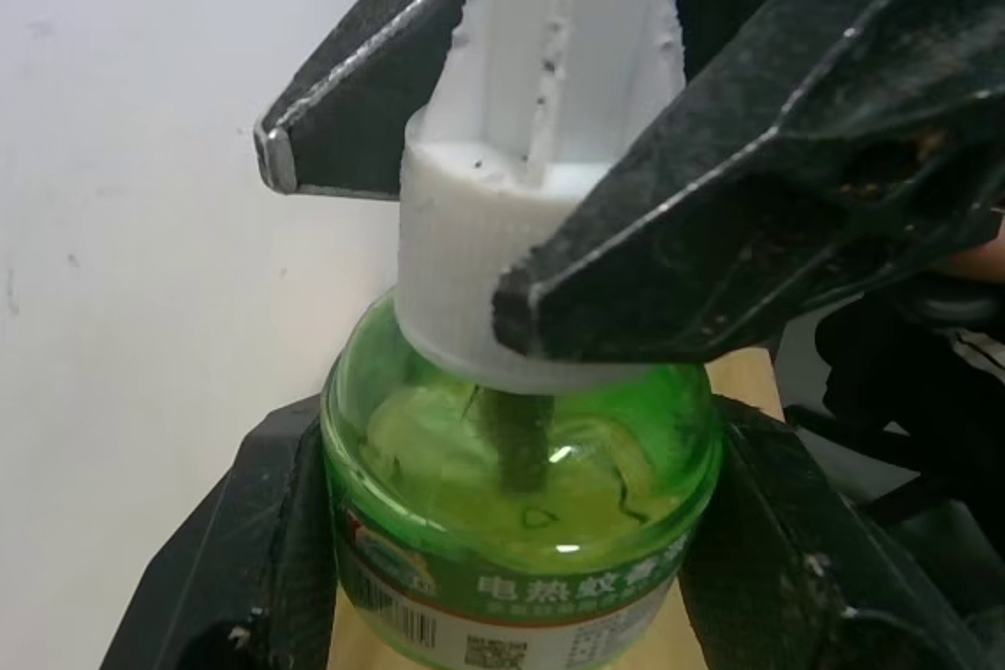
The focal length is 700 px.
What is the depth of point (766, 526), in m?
0.064
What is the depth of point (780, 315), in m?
0.065
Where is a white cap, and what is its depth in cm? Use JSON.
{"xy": [565, 62], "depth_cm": 5.3}
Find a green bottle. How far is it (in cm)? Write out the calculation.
Pixel: (514, 528)
Edges: (329, 465), (684, 546)
Span in the image = √((684 − 329)² + (546 − 465)²) = 364 px
Real span ≈ 3.6 cm
Distance = focal length × real span ÷ span in the image = 700 × 3.6 ÷ 364 = 6.9 cm
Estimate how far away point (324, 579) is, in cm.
7.4
